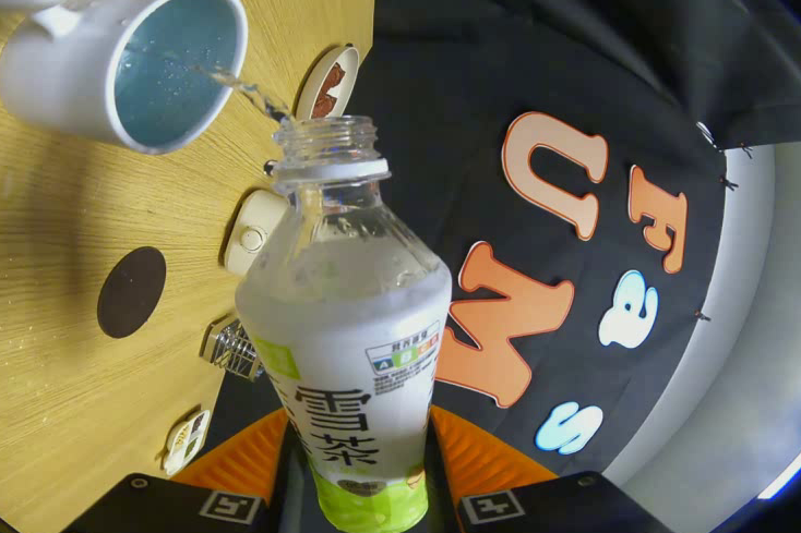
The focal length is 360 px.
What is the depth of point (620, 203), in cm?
77.0
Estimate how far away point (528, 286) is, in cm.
73.2
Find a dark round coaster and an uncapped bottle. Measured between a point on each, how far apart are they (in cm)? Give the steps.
Dark round coaster: at (132, 291), depth ≈ 31.5 cm
Uncapped bottle: at (348, 331), depth ≈ 7.7 cm
Gap across the image ≈ 24.1 cm
Depth gap = 31.5 − 7.7 = 23.8 cm
Total distance = √(gap across the image² + depth gap²) = √(24.1² + 23.8²) = 33.9 cm
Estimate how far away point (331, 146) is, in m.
0.084
